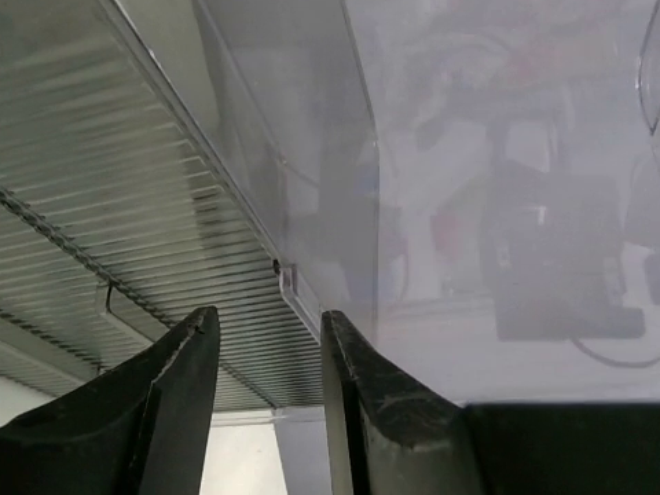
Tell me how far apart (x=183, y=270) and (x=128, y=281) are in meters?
0.018

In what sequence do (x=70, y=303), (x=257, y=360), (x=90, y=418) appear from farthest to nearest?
(x=257, y=360) > (x=70, y=303) > (x=90, y=418)

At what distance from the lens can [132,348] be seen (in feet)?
0.631

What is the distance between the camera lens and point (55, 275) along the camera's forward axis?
0.478 ft

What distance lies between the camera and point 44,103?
9.1 cm

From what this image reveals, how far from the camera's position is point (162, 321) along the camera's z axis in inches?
6.80

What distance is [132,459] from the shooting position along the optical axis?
0.073 m

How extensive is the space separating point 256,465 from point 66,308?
1.306 feet

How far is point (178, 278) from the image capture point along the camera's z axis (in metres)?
0.149

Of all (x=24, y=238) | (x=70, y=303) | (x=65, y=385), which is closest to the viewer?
(x=24, y=238)

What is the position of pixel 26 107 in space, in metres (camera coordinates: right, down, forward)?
(-0.054, -0.025, 0.092)

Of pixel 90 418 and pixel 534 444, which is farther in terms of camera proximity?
pixel 90 418

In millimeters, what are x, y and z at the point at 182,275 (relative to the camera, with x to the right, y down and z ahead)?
(-41, 8, 147)

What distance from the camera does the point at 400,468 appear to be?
0.050m

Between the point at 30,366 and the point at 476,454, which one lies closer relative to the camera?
the point at 476,454

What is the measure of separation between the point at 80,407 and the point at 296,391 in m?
0.173

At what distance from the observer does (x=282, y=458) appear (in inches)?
25.60

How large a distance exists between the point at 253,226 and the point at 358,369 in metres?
0.047

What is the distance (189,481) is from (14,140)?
0.078 metres

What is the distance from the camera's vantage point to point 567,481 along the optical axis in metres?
0.032

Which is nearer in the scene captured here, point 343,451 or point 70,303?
point 343,451

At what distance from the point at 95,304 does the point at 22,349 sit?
2.12 inches

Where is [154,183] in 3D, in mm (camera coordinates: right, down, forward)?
(-37, -14, 113)
